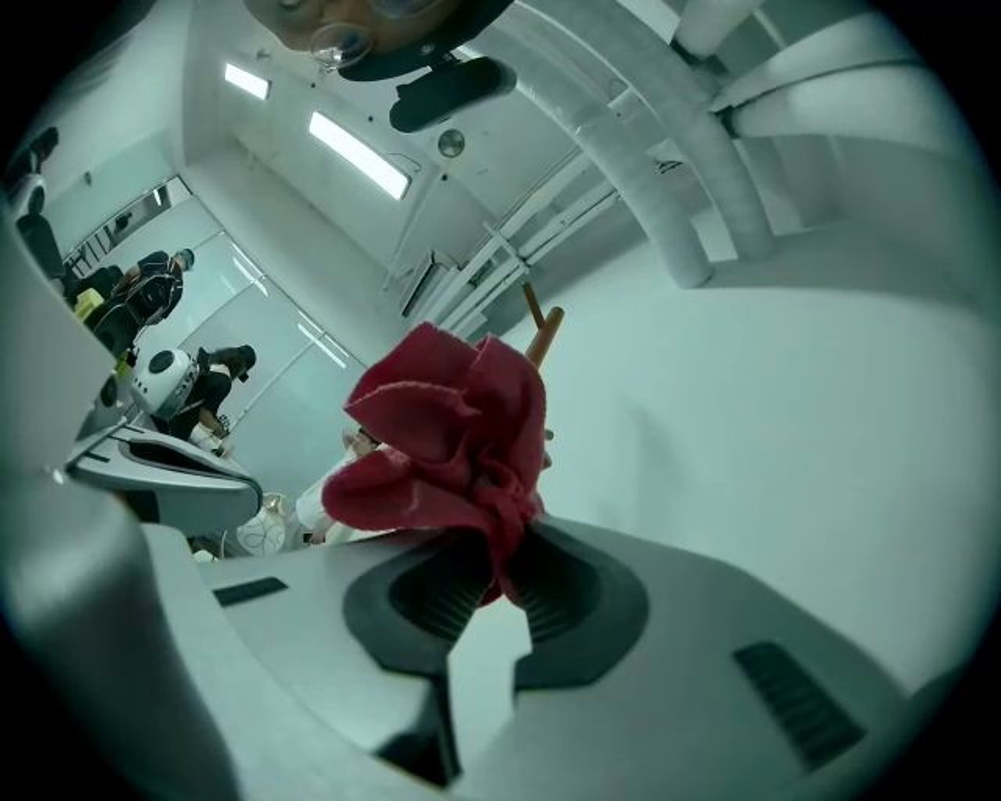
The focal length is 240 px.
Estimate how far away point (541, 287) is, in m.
1.878
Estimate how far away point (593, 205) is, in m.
0.962
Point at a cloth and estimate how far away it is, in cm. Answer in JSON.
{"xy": [455, 431], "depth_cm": 9.6}
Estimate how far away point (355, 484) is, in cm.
8.2
